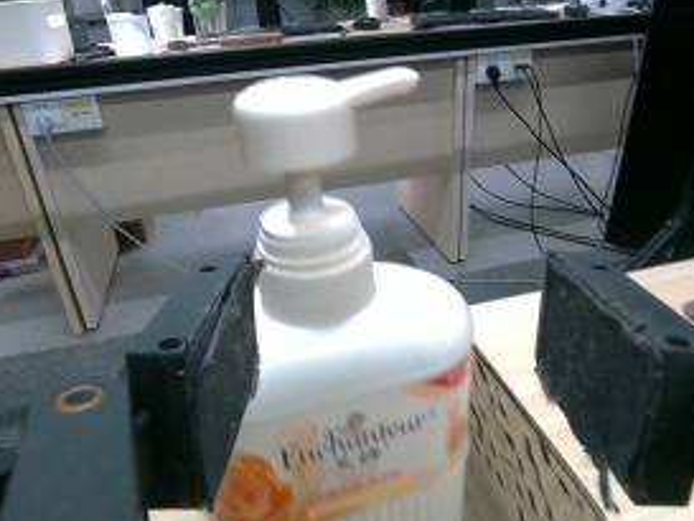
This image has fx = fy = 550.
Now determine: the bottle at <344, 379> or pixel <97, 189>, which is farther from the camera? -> pixel <97, 189>
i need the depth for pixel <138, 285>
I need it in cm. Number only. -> 190.4
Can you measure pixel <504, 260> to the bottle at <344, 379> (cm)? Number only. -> 178.0
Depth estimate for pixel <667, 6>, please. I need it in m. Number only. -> 1.165
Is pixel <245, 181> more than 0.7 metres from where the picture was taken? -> Yes.
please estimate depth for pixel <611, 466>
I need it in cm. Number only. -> 8.0
